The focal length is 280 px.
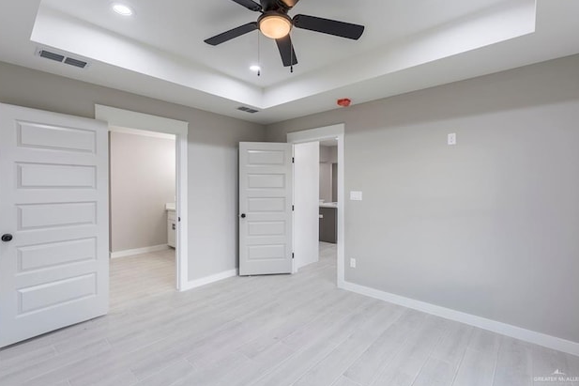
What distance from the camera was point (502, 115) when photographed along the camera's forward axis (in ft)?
8.61

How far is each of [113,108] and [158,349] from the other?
2.50 m

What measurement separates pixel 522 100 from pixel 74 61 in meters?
4.01

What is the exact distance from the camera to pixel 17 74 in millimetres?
2455

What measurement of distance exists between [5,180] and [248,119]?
2.99 m

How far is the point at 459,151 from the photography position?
2877 mm

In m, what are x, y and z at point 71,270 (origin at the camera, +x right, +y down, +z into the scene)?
(-2.14, 0.76, 2.70)

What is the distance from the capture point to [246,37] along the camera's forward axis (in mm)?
2526

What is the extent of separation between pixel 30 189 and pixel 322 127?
3.32 metres

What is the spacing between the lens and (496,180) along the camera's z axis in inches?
105

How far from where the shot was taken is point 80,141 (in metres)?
2.71

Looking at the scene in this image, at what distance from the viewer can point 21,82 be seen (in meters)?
2.48

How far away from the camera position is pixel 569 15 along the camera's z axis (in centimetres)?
180

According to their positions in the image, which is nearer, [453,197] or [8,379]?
[8,379]

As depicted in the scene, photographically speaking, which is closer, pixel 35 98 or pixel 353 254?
pixel 35 98

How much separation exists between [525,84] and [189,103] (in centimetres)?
364

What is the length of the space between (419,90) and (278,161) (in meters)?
2.15

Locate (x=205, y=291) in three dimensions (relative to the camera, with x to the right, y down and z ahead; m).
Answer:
(-1.12, 1.31, 3.67)

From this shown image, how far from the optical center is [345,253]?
3791mm

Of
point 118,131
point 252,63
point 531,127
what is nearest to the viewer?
point 531,127

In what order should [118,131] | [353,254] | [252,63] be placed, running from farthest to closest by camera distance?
[118,131], [353,254], [252,63]

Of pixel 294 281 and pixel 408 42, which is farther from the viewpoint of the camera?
pixel 294 281

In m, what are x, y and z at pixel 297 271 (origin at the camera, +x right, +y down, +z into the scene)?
(0.12, 1.28, 4.49)
